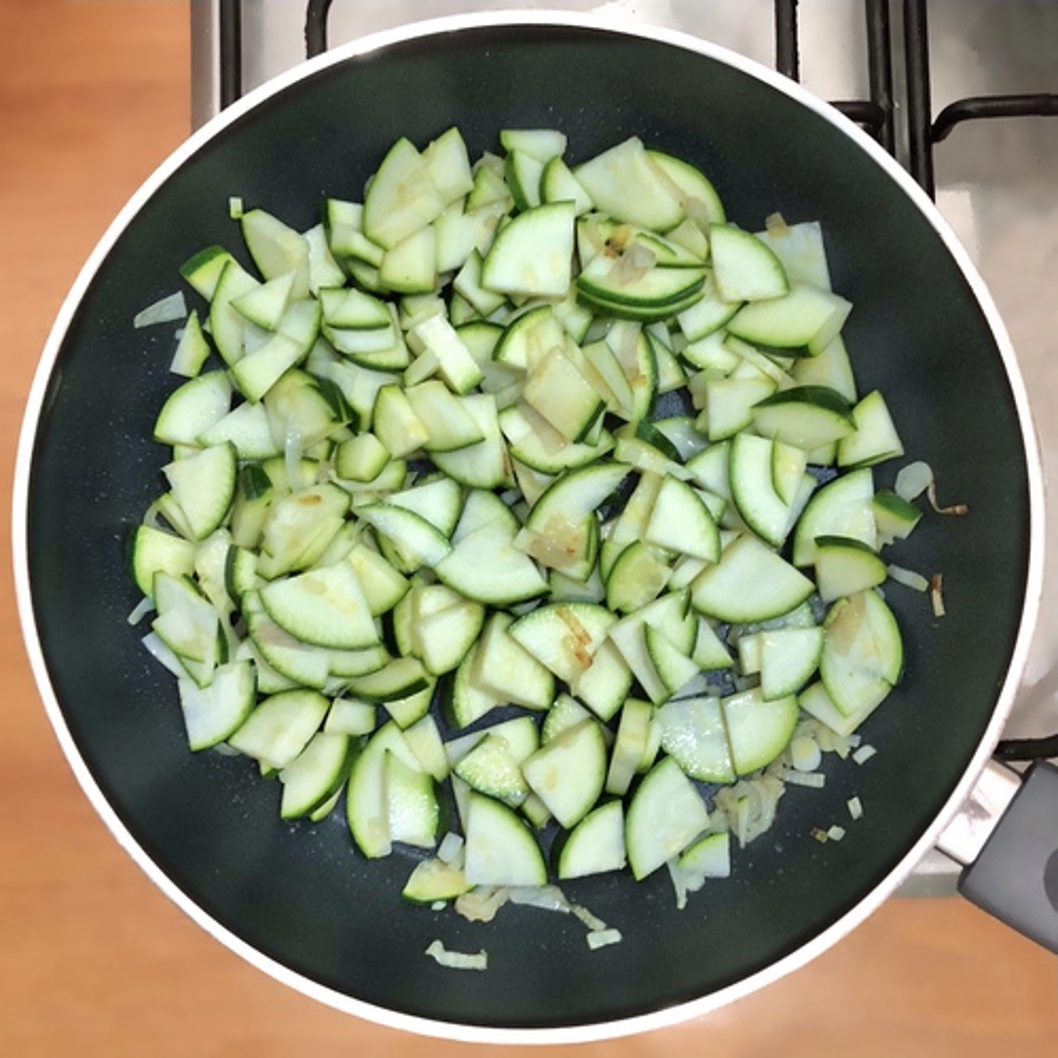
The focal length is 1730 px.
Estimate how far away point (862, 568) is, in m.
0.473
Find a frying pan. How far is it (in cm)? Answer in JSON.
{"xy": [320, 868], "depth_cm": 49.4}
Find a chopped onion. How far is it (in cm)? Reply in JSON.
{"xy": [458, 957], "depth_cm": 48.2}
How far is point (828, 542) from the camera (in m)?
0.477
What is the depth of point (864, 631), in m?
0.475
